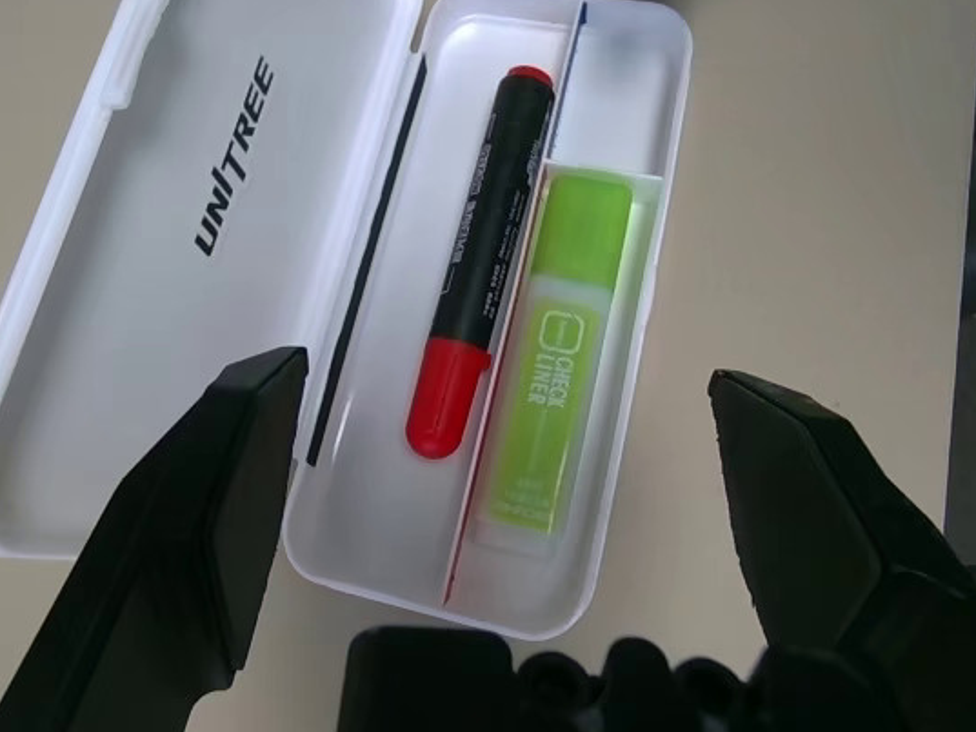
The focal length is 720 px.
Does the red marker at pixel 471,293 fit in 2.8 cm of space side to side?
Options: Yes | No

Yes

